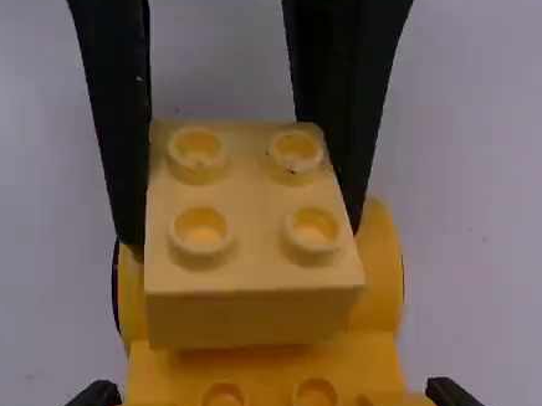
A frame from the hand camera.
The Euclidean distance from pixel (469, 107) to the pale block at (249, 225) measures 13.7 centimeters.
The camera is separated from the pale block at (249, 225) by 7.8 centimeters.
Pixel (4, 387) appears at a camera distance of 10.5 centimeters.
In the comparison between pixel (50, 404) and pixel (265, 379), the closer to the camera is pixel (265, 379).
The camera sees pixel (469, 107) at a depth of 18.4 centimeters.
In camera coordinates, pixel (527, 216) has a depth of 14.7 centimeters.
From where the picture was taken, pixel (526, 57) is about 21.1 centimeters away.
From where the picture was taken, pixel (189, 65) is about 19.5 centimeters away.
